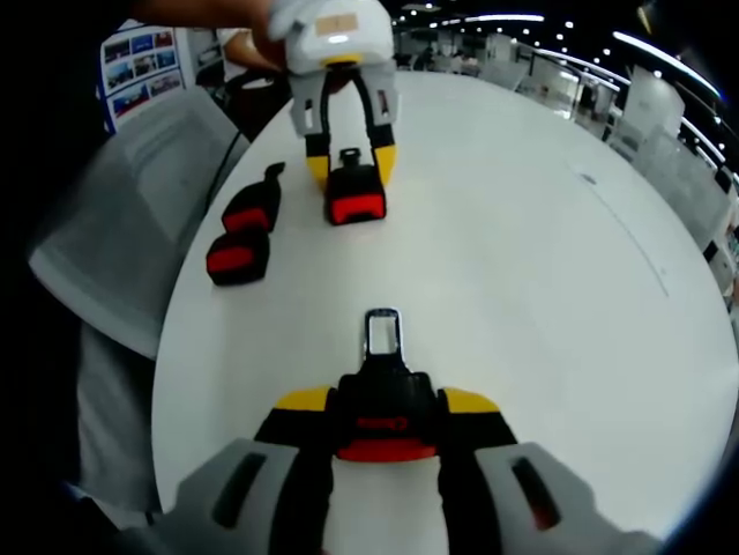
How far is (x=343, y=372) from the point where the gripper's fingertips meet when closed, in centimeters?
2.9

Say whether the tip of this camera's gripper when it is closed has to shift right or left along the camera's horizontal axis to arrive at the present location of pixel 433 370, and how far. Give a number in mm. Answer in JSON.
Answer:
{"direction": "right", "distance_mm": 29}

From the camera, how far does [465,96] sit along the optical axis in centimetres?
60.6

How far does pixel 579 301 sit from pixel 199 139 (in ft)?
1.801

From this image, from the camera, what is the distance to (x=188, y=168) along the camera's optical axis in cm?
25.4

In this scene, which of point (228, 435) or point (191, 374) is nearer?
point (228, 435)

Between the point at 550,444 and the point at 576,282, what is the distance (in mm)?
141

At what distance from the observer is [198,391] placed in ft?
0.419

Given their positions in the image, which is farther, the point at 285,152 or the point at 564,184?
the point at 285,152

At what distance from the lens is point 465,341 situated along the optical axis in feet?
0.481

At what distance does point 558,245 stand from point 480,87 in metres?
1.179

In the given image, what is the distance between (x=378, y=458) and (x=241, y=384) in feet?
0.326

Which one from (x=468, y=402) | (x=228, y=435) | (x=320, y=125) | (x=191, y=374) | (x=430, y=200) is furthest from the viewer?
(x=430, y=200)

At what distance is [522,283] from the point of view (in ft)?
0.556

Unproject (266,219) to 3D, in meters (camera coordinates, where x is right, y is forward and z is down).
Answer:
(-0.099, 0.197, -0.058)

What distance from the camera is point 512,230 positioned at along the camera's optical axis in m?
0.204

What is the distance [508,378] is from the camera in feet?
0.424

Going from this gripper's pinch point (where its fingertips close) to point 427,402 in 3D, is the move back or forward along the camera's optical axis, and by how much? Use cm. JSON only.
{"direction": "back", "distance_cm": 2.2}

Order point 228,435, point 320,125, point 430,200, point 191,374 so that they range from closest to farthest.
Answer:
point 228,435 → point 191,374 → point 320,125 → point 430,200

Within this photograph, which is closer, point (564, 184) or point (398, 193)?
point (398, 193)

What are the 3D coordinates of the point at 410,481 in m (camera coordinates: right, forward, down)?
(0.018, 0.099, 0.106)

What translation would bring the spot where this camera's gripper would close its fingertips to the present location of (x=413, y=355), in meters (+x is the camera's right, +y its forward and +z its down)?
(0.018, 0.018, -0.018)

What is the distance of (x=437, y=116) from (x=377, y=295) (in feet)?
1.513

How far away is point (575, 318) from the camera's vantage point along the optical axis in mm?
148

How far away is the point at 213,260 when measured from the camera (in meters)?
0.161

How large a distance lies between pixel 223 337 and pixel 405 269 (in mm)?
147

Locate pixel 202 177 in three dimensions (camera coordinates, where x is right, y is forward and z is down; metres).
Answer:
(-0.273, 0.283, -0.167)
